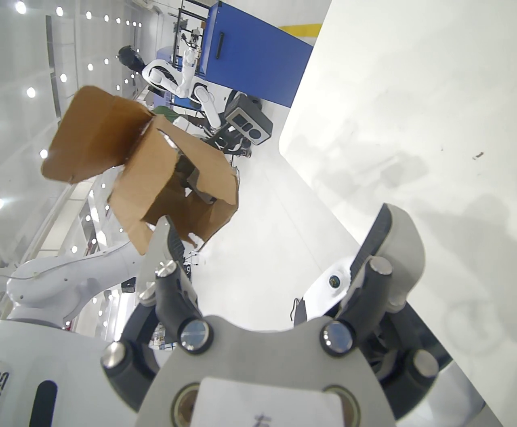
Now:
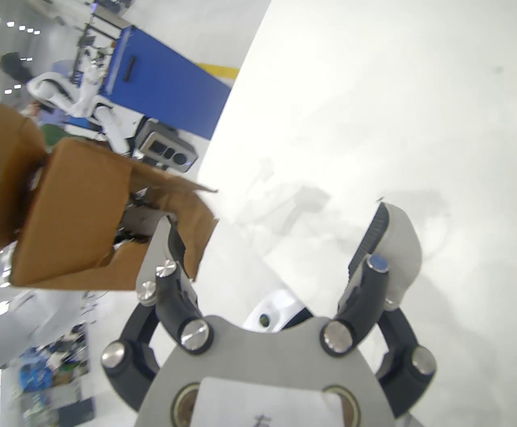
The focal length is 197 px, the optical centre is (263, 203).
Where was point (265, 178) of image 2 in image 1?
[346, 139]
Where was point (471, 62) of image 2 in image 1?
out of view
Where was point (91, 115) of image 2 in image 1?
[192, 95]
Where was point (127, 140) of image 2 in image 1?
[218, 115]
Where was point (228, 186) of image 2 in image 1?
[308, 149]
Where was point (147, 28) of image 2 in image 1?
[230, 1]
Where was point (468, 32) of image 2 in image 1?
out of view
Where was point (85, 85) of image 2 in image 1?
[185, 67]
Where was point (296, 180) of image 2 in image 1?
[381, 138]
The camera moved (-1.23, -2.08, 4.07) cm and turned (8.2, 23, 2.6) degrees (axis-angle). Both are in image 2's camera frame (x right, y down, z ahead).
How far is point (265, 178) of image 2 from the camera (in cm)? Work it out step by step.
In image 1: (346, 139)
Lens distortion: small
Without the rotation = (346, 139) rotated by (-8.2, -23, -2.6) degrees = (259, 171)
Disparity in y = 171 - 178 = -7 px, too small to triangulate
Depth by eye: about 41.3 cm
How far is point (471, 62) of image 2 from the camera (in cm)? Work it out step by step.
In image 1: out of view, so can't triangulate
Depth by eye: about 22.3 cm
